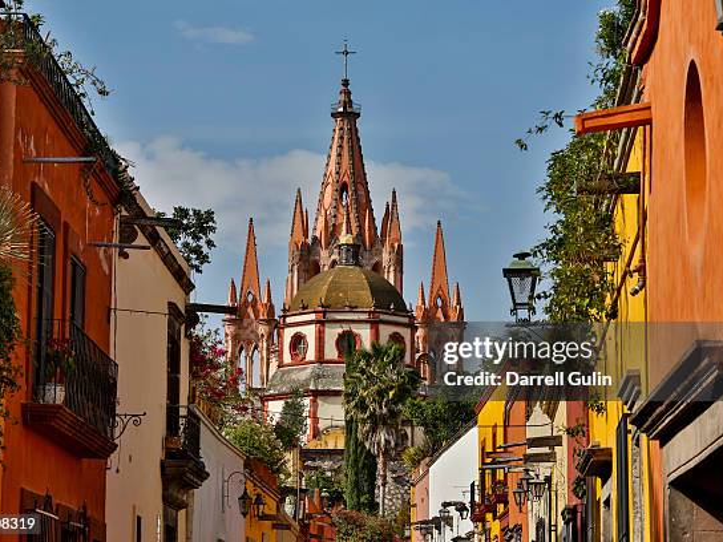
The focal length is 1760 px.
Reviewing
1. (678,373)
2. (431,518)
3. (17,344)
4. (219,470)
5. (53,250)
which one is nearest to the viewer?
(678,373)

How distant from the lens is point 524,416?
102 ft

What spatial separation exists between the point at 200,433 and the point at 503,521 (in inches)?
576

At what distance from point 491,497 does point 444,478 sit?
61.3ft

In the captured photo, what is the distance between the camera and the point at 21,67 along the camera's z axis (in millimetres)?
13006

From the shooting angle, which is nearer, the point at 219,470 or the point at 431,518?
the point at 219,470

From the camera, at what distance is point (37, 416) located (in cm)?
1336

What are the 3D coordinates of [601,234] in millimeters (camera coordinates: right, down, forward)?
(1993, -304, 14640)

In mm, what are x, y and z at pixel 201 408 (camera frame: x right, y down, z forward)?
(-2511, 2157, 27616)

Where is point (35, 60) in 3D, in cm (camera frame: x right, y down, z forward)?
(-243, -157, 1310)

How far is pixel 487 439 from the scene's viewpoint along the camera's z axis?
40042mm

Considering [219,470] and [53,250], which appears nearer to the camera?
[53,250]

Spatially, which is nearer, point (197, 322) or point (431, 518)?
point (197, 322)

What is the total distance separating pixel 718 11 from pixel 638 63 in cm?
591

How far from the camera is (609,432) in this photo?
16.6 metres

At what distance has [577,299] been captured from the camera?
14773 millimetres

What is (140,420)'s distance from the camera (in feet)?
63.2

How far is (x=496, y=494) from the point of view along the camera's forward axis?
3714 centimetres

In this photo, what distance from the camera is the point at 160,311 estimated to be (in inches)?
850

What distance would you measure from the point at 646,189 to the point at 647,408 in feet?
6.75

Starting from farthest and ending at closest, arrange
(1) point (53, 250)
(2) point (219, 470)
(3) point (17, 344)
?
(2) point (219, 470) → (1) point (53, 250) → (3) point (17, 344)

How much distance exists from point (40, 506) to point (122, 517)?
499 centimetres

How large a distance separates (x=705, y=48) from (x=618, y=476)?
250 inches
